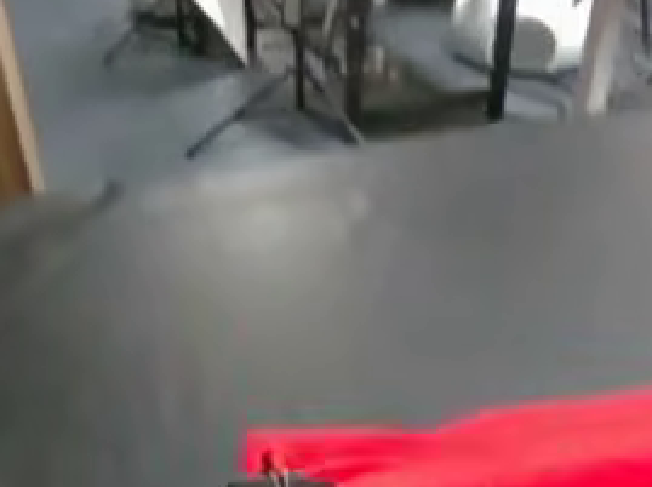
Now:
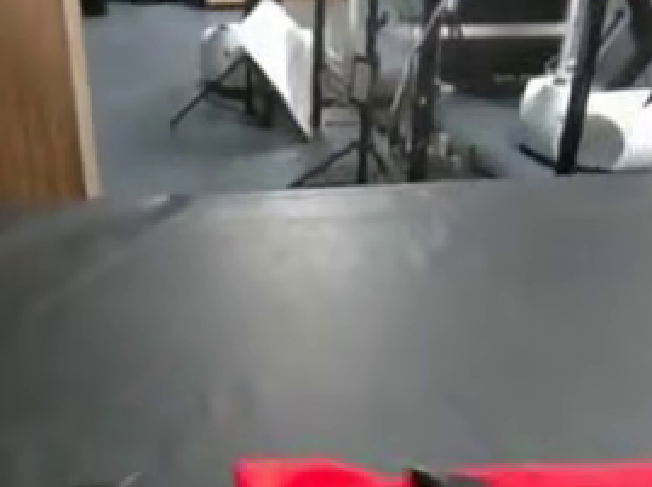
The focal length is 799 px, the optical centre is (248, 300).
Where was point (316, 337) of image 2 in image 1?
[252, 320]
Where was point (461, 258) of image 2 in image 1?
[382, 223]
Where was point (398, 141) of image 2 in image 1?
[333, 63]
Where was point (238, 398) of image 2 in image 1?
[186, 387]
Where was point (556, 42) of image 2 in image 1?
out of view
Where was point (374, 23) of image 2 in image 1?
out of view
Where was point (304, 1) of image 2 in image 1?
out of view
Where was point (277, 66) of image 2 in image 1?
out of view
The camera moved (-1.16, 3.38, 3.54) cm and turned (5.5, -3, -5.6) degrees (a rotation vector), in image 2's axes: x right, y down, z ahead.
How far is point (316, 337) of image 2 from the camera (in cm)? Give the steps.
In image 1: (252, 320)
Lens distortion: small
Corrected for the turn = (252, 320) rotated by (-5.5, 3, 5.6) degrees = (288, 400)
Disparity in y = 400 - 337 = 63 px
Pixels from centre = 400 - 300 = 100 px
Depth = (focal length * move down - pixels from centre * move ahead) / disparity = (799 * 3.38 - 100 * 3.54) / 63 = (2700.62 - 354) / 63 = 2346.62 / 63 = 37.2 cm
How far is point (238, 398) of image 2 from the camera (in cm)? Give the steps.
In image 1: (186, 387)
Lens distortion: small
Corrected for the turn = (186, 387) rotated by (-5.5, 3, 5.6) degrees = (215, 461)
Disparity in y = 461 - 398 = 63 px
Pixels from centre = 461 - 300 = 161 px
Depth = (focal length * move down - pixels from centre * move ahead) / disparity = (799 * 3.38 - 161 * 3.54) / 63 = (2700.62 - 569.94) / 63 = 2130.68 / 63 = 33.8 cm
